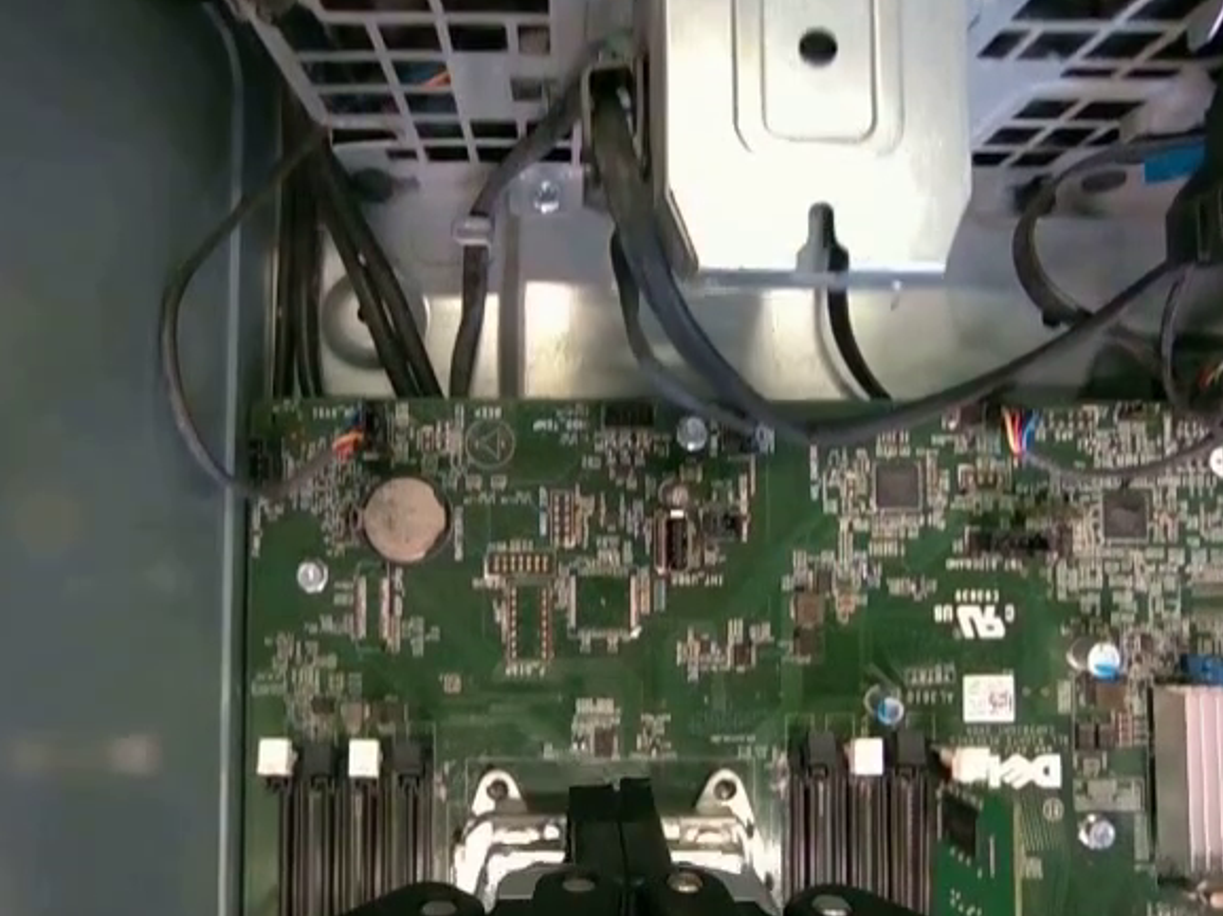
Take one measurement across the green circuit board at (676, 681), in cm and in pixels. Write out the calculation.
Real span ≈ 22.5 cm
Endpoints: (247, 668), (1146, 696)
Span in pixels = √((1146 - 247)² + (696 - 668)²) = 899 px
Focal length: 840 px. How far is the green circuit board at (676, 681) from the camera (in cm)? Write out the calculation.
Distance = focal length × real span / span in pixels = 840 × 22.5 / 899 = 21.0 cm
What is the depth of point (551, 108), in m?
0.188
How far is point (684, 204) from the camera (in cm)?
13.0
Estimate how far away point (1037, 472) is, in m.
0.211
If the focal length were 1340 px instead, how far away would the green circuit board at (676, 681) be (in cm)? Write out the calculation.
Distance = focal length × real span / span in pixels = 1340 × 22.5 / 899 = 33.5 cm
